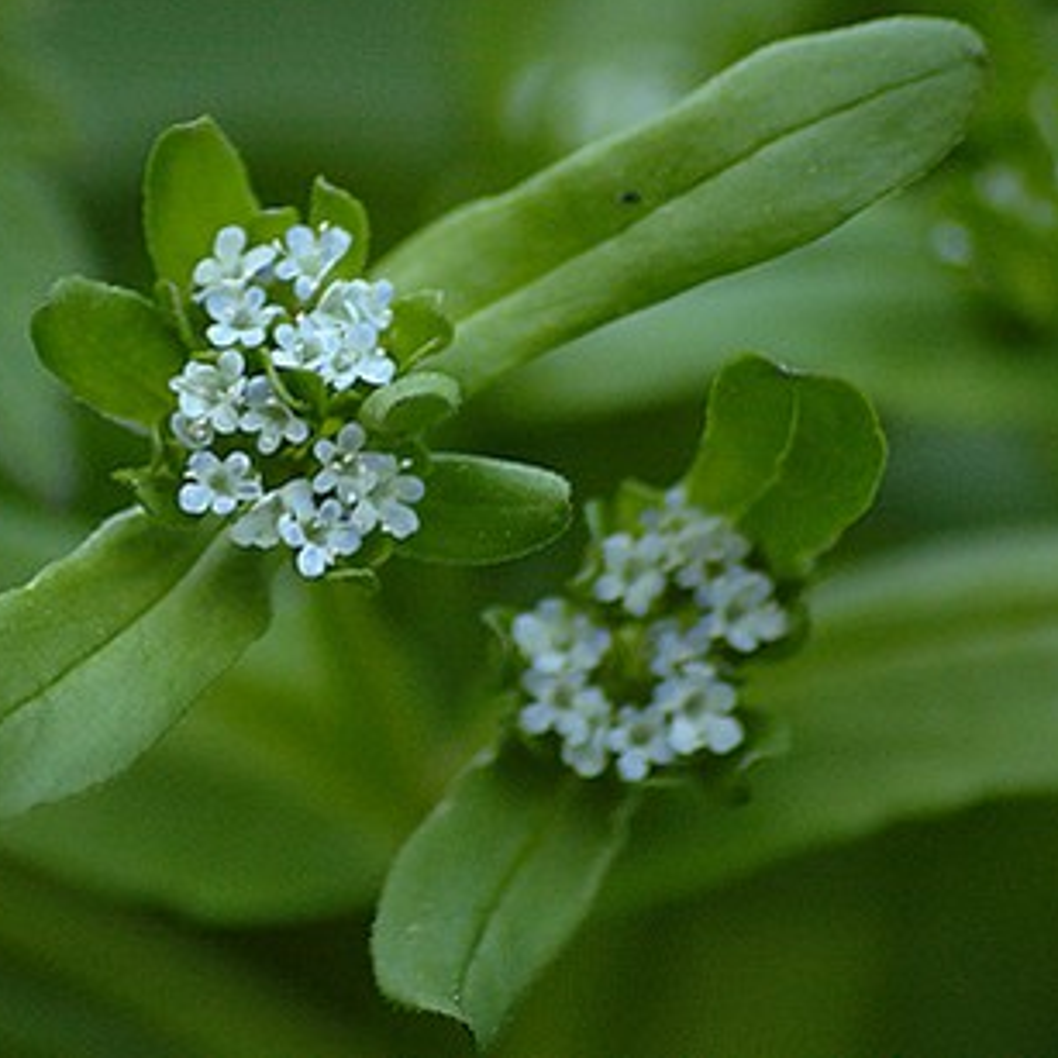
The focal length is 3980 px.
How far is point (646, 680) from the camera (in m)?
0.129
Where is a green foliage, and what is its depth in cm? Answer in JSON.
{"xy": [84, 666], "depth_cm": 11.8}
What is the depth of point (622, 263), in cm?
12.6
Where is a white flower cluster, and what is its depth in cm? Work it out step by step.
Pixel: (270, 408)
Edges: (267, 246), (311, 577)
Size in pixels = √((311 − 267)² + (577 − 246)²) = 334 px
Actual size ≈ 1.0 cm
Distance from the camera = focal length × actual size / size in pixels = 3980 × 1.0 / 334 = 11.9 cm
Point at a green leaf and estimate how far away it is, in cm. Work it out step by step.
Pixel: (697, 191)
Edges: (449, 308), (980, 53)
Size in pixels = √((980 − 449)² + (308 − 53)²) = 589 px
Actual size ≈ 1.9 cm
Distance from the camera = focal length × actual size / size in pixels = 3980 × 1.9 / 589 = 12.8 cm
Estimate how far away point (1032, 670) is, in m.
0.146
